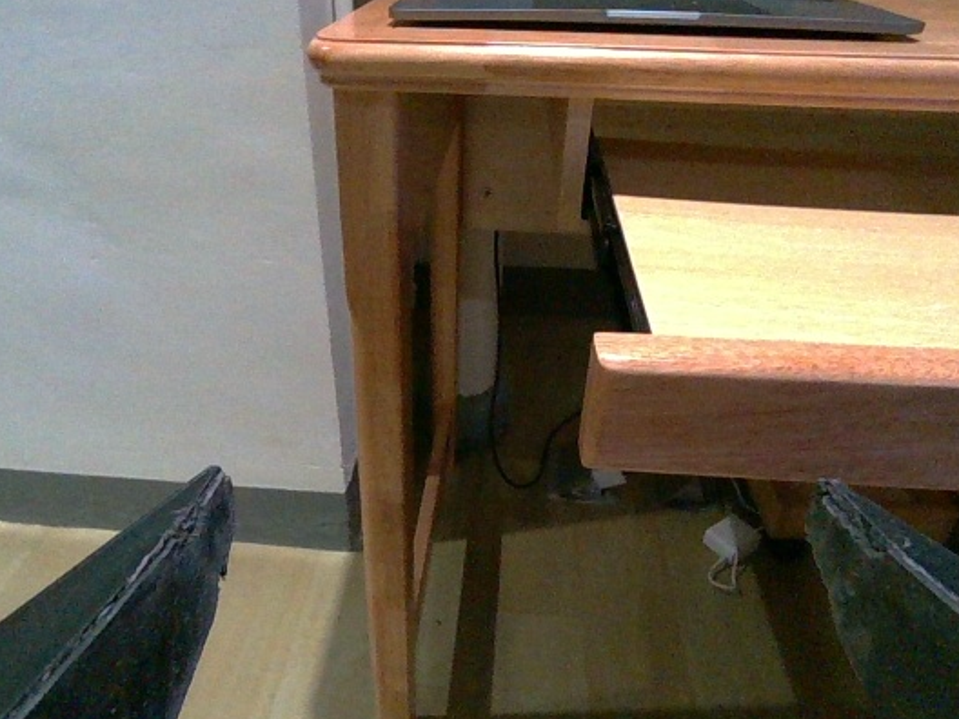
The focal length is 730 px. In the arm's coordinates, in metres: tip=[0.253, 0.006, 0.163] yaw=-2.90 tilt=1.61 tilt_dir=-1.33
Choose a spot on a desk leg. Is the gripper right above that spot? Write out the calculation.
Desk leg: pixel (380, 449)
Going straight down, the gripper lands: below the picture
Offset right in the picture ~ -0.059 m
Offset up in the picture ~ 0.366 m
Picture right, in the arm's axes = (cos(yaw), sin(yaw)) = (cos(-2.90), sin(-2.90)) = (-0.971, -0.239)
Picture up, in the arm's axes = (-sin(yaw), cos(yaw)) = (0.239, -0.971)
Move = offset right * picture right + offset up * picture up = -0.059 * (-0.971, -0.239) + 0.366 * (0.239, -0.971) = (0.145, -0.341) m
Goal = tip + move = (0.253, 0.006) + (0.145, -0.341) = (0.398, -0.335) m
Distance to move = sqrt(0.145**2 + (-0.341)**2) = 0.371 m
Lined up (within 0.02 m)? 0.371 >= 0.02, so no
